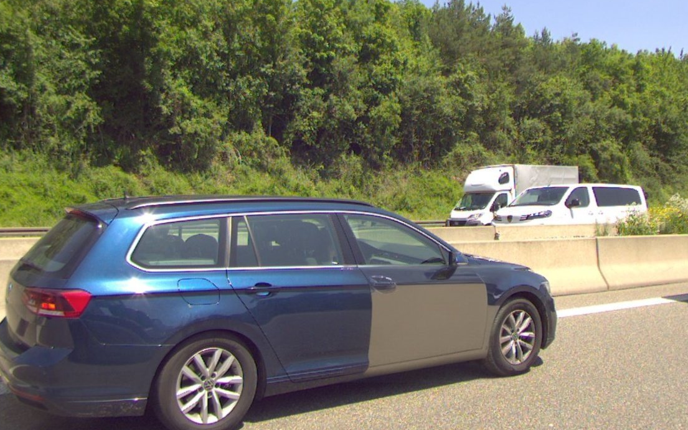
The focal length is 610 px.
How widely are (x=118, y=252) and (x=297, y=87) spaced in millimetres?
38217

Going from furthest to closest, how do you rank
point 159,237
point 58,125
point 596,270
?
point 58,125 > point 596,270 > point 159,237

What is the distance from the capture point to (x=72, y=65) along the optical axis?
3136 cm

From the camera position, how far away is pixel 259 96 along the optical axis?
4046 cm

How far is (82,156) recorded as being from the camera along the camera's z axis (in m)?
33.8

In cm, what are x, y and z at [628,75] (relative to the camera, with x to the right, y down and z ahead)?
(2863, -1360, 6363)

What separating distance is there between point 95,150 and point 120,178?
9.20ft

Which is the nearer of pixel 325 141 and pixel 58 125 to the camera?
pixel 58 125

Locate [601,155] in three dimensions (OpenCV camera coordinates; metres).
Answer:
(23.70, -5.28, 58.31)

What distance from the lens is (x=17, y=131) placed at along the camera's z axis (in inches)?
1270

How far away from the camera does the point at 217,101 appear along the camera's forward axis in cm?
4166

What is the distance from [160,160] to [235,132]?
5.78 m

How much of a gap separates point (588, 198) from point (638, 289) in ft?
25.2

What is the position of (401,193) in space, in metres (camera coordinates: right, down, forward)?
(3.82, -1.46, 42.12)

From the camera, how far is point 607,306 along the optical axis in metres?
8.38

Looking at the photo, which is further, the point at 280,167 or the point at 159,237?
the point at 280,167

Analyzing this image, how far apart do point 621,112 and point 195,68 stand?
137ft

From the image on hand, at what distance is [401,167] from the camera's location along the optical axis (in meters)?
47.3

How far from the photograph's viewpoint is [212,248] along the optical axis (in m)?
3.78

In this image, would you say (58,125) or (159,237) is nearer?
(159,237)

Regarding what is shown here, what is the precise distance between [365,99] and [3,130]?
24377 mm

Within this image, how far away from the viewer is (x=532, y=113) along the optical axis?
179 feet

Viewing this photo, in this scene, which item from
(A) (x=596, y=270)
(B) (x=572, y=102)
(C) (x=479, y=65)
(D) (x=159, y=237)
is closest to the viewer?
(D) (x=159, y=237)
